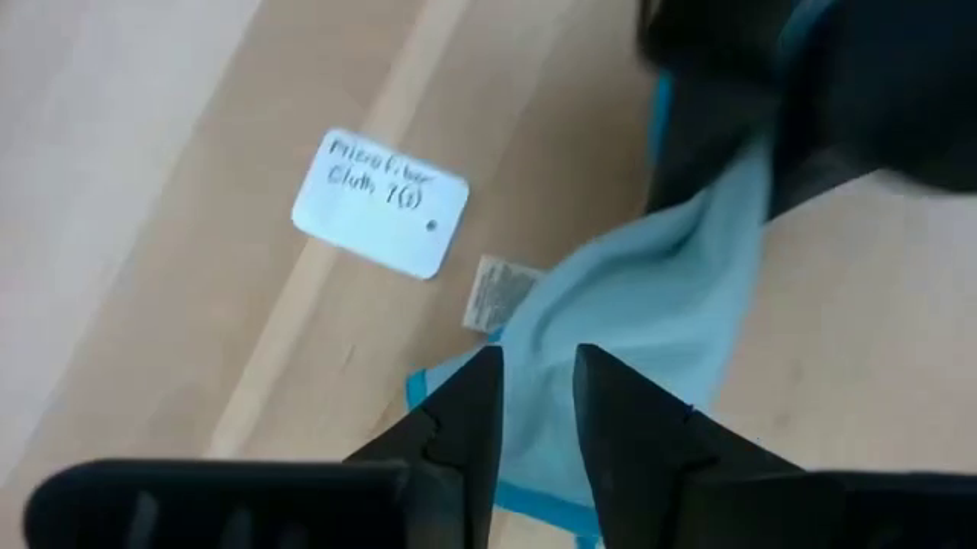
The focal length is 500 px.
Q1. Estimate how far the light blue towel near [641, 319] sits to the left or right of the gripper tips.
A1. 35 mm right to line up with the light blue towel near [641, 319].

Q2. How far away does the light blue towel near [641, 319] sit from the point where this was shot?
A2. 149 mm.

